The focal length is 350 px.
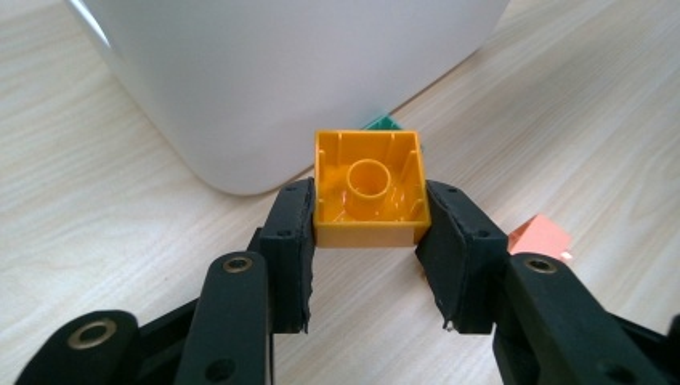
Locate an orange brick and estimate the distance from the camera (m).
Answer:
(369,190), 0.099 m

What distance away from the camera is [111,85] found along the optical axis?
0.23 metres

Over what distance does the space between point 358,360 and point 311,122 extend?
11.3cm

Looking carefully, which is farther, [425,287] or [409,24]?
[425,287]

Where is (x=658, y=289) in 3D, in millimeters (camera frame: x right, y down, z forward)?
(178, 54, 194)

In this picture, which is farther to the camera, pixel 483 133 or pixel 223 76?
pixel 483 133

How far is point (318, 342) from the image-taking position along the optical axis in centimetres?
16.5

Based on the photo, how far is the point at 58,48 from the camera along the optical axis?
23.9 cm

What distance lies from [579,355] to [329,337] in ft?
0.44

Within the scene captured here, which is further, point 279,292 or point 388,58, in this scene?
point 388,58

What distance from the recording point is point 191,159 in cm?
17.0

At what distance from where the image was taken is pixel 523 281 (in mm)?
62

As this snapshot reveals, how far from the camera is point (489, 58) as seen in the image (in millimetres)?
273

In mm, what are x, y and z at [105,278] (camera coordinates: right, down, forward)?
(-116, 42, 171)

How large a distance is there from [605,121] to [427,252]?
0.809 ft

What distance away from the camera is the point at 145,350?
6.1 centimetres

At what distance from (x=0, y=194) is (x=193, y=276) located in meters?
0.12

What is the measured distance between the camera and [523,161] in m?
0.23
